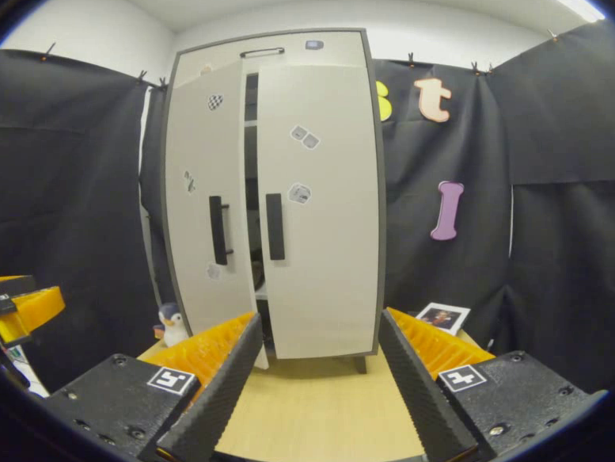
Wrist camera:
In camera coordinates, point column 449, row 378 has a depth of 6.5 cm.
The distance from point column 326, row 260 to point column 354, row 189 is 17.9 cm.
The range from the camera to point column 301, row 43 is 46.3 cm.
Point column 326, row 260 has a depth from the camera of 53.1 cm.
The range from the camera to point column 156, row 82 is 106.6 cm.
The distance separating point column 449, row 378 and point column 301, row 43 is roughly 70.8 cm.
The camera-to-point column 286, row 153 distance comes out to 47.8 cm.
